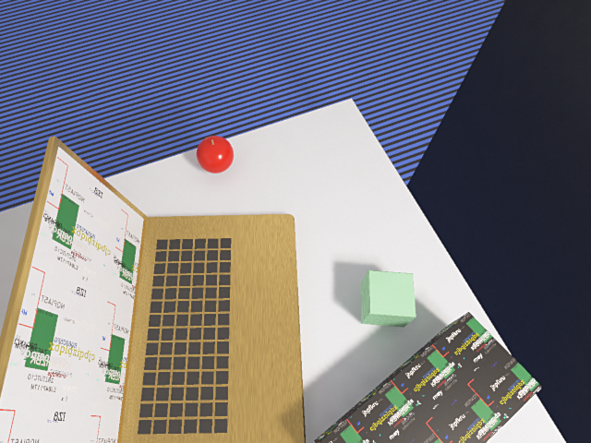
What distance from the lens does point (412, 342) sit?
0.615 metres

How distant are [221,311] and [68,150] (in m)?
0.284

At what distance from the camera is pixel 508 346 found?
3.644ft

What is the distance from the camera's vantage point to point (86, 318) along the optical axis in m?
0.494

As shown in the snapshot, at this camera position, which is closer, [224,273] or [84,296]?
[84,296]

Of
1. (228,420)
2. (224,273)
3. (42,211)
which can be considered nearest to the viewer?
(42,211)

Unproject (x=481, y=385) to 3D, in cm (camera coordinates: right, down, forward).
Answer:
(21.2, 18.8, 52.4)

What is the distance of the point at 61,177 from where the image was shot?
482mm

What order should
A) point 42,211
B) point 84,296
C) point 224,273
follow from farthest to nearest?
point 224,273
point 84,296
point 42,211

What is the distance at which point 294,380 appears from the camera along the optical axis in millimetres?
573

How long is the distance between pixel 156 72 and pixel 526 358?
1.829 m

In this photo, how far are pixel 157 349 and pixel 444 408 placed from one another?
14.18 inches

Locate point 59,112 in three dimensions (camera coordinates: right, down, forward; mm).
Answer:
(-1052, -488, 1897)

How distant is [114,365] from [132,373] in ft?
0.120

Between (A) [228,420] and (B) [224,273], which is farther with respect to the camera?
(B) [224,273]

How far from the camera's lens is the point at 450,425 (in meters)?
0.503

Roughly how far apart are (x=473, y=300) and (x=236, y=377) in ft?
1.142

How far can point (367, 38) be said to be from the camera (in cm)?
216.9

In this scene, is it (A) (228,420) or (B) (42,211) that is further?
(A) (228,420)

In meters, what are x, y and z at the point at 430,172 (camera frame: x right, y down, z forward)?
(0.344, -0.127, 1.162)

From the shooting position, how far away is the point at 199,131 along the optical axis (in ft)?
6.178

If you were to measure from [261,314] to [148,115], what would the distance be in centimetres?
155.2

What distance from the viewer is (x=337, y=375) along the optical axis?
23.25 inches
